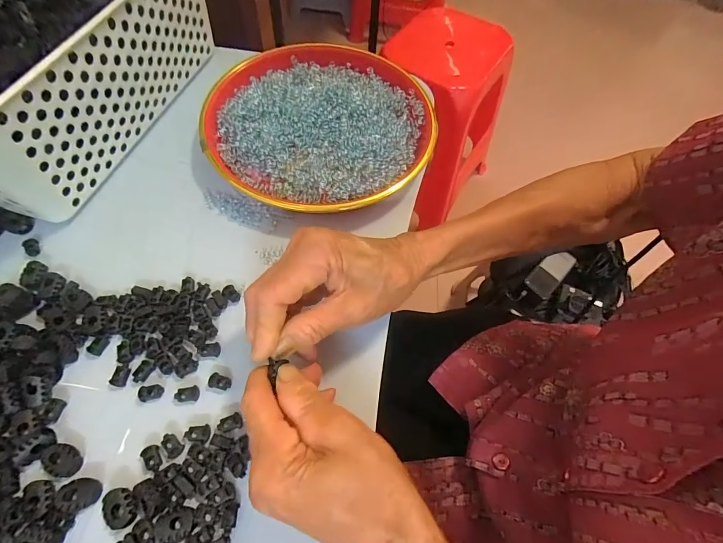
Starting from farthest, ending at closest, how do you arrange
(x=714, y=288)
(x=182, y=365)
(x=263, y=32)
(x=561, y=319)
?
(x=263, y=32) > (x=561, y=319) > (x=182, y=365) > (x=714, y=288)

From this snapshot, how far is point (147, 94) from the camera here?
0.350m

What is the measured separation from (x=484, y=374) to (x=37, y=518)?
35.9cm

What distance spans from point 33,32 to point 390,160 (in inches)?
13.20

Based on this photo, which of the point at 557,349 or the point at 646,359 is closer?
the point at 646,359

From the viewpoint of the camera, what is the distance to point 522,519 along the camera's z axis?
28.1 centimetres

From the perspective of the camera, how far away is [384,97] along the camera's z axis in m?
0.377

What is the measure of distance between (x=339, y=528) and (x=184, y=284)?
20.6cm

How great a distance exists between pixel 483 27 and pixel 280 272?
3.448 feet

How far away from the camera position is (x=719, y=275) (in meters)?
0.217

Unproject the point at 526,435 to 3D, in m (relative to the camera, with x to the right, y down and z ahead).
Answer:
(0.137, 0.136, 0.313)

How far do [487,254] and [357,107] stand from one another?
0.624ft

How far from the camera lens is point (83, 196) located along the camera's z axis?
0.322 metres

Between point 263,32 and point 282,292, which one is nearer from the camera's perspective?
point 282,292

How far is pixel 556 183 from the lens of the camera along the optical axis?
30.3cm

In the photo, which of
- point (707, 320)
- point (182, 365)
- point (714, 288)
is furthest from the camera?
point (182, 365)

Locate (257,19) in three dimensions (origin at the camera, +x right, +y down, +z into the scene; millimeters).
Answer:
(-454, -1102, 1646)

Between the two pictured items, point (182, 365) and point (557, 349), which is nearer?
point (182, 365)

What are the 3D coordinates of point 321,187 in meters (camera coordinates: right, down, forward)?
(-0.036, -0.075, 0.335)

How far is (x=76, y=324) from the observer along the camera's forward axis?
0.898 ft

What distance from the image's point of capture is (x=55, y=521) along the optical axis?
0.217 m

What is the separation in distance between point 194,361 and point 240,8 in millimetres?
1799

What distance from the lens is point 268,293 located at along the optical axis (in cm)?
21.9
